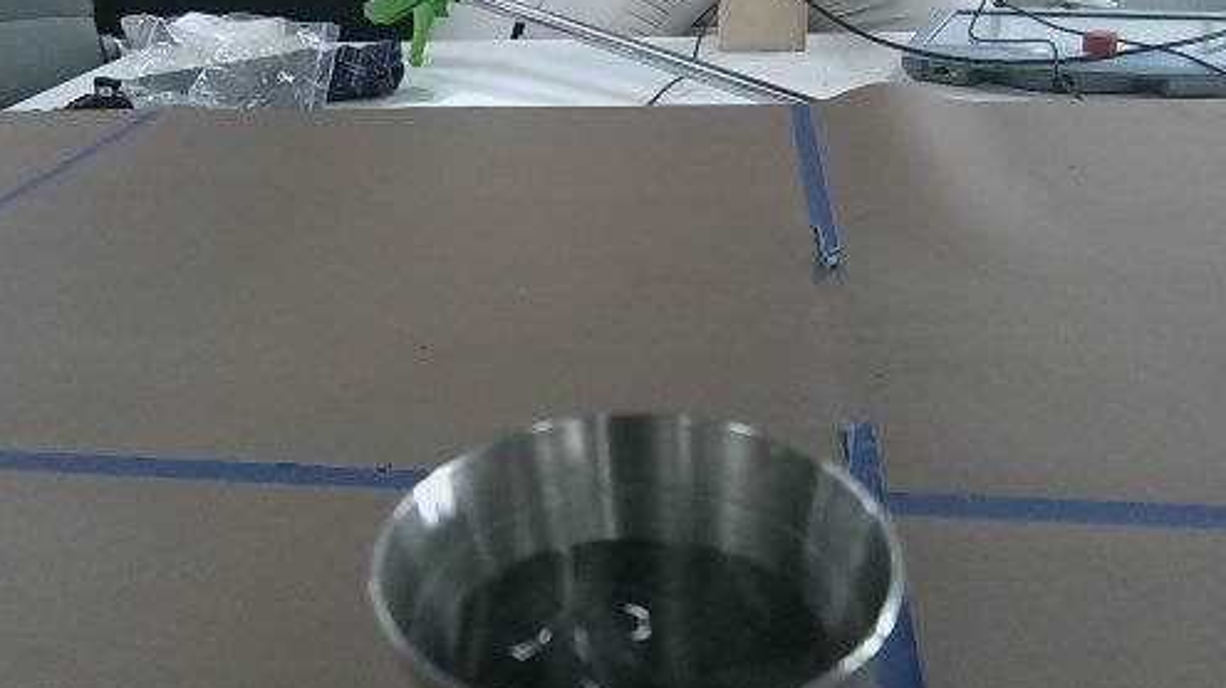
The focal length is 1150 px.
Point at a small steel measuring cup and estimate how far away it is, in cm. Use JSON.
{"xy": [630, 659], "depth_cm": 12.1}
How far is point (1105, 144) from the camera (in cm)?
56.9
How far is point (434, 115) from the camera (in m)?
0.692
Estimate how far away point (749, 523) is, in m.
0.123
